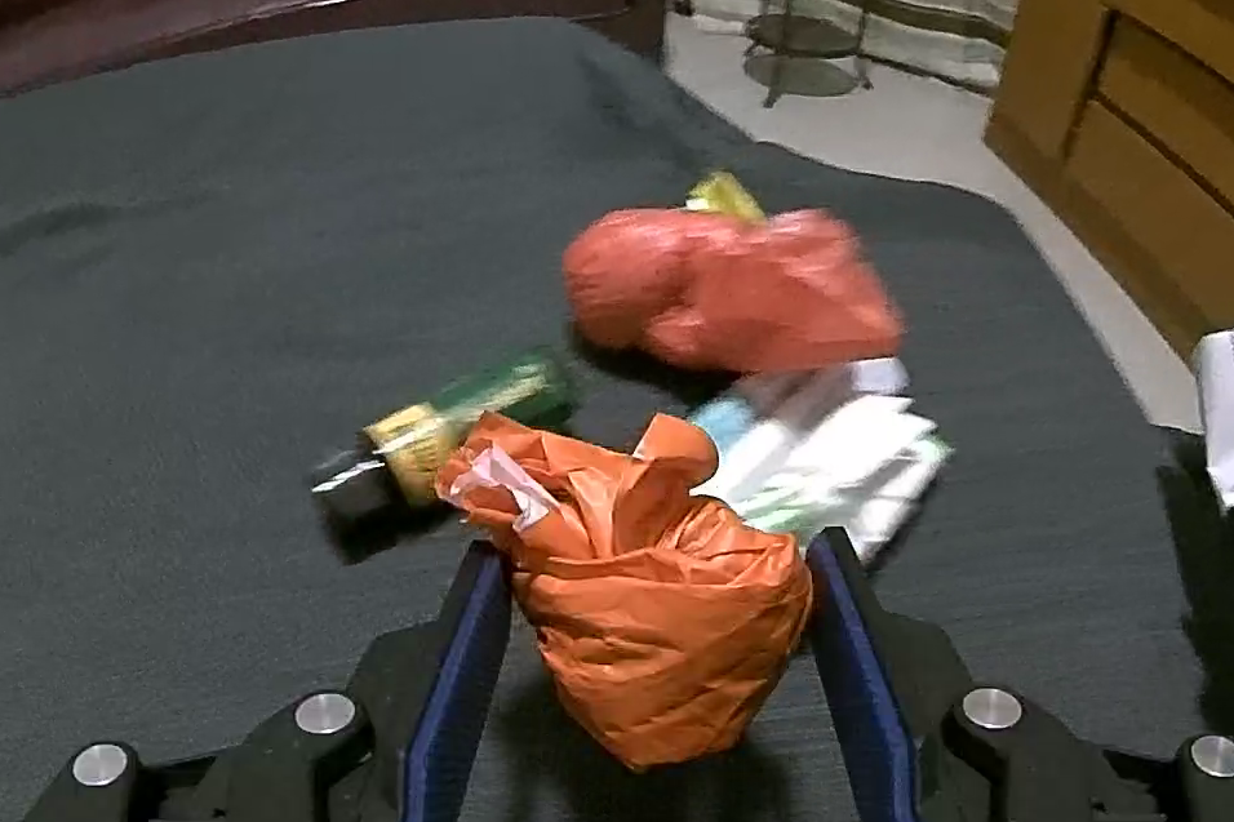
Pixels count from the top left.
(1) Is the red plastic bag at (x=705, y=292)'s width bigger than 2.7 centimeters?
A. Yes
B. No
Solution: A.
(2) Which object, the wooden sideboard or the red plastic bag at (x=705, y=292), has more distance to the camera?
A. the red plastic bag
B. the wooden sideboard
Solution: B.
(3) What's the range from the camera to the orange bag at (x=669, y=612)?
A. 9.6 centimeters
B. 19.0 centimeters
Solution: A.
